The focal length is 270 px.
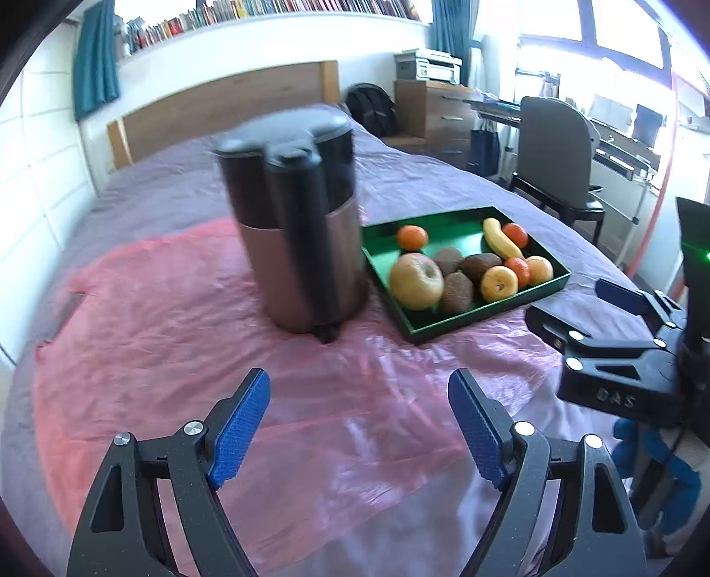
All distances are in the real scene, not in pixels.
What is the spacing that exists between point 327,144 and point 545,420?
0.313 meters

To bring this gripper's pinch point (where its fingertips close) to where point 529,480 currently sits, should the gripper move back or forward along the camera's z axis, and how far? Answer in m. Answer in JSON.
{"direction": "back", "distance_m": 0.080}

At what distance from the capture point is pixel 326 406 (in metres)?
0.241

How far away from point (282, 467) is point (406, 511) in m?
0.110

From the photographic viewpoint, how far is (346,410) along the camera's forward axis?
0.238 meters

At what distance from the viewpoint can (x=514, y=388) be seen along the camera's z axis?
229 millimetres

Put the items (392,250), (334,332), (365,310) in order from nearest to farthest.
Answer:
1. (334,332)
2. (365,310)
3. (392,250)

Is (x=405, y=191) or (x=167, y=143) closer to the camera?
(x=405, y=191)

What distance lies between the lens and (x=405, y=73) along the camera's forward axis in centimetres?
138.9

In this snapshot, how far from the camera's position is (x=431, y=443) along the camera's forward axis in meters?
0.205

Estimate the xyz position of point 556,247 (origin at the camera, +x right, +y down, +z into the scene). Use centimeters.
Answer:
(38.3, -10.0, 41.2)

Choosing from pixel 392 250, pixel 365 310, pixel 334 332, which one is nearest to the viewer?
pixel 334 332

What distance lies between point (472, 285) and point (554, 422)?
0.681 ft

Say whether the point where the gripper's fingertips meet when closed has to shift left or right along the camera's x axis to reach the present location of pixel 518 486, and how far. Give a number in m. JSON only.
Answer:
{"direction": "right", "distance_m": 0.043}

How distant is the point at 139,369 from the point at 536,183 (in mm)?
1447

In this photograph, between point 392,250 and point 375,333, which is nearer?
point 375,333

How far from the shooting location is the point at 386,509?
0.557ft

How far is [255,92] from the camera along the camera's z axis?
1.231 metres

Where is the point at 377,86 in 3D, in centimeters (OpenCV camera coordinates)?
(15.2, -149.7, 148.3)

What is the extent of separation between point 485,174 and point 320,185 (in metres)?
1.867

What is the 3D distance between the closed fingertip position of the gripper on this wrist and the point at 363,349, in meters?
0.144

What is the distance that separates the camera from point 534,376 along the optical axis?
23.3 centimetres

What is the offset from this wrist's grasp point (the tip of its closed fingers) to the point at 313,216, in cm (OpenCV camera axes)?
(-2.6, -8.5, 2.9)

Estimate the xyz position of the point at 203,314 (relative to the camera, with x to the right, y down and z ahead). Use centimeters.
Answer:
(-20.9, 2.0, 33.2)

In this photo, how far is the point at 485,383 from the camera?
241 mm

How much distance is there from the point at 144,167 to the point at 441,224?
1486 millimetres

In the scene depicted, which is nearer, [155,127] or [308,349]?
[308,349]
